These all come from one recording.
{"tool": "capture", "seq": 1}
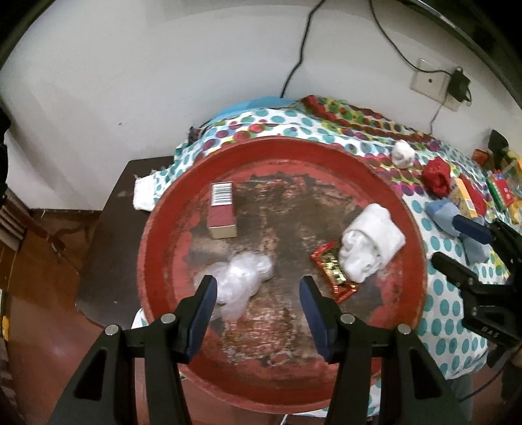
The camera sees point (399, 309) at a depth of seven inches.
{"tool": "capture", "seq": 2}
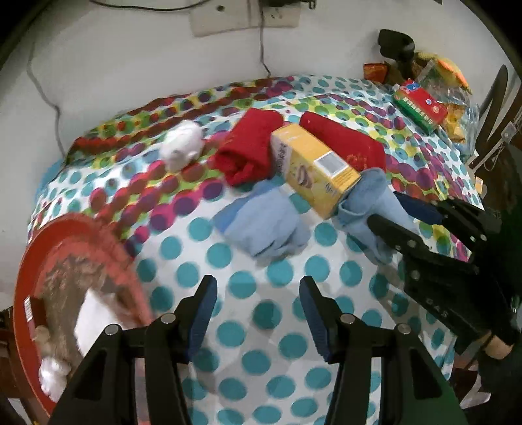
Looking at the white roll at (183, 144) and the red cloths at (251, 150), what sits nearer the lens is the red cloths.
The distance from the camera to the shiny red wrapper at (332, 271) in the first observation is eight inches.
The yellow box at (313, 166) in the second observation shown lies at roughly six inches from the camera.
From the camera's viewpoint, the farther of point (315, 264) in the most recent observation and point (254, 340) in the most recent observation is point (315, 264) in the most recent observation.
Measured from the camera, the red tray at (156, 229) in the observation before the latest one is eight inches away.
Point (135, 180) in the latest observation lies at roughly nine inches from the camera.
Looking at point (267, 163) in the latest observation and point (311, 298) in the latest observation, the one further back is point (267, 163) in the latest observation.
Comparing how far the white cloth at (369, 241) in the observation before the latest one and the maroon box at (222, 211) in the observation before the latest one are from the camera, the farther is the maroon box.
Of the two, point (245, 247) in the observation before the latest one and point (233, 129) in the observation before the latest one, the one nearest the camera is point (245, 247) in the observation before the latest one.
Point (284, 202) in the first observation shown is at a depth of ten inches.
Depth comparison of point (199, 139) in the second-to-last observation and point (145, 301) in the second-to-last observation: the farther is point (199, 139) in the second-to-last observation.
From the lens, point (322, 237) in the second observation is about seven inches away.
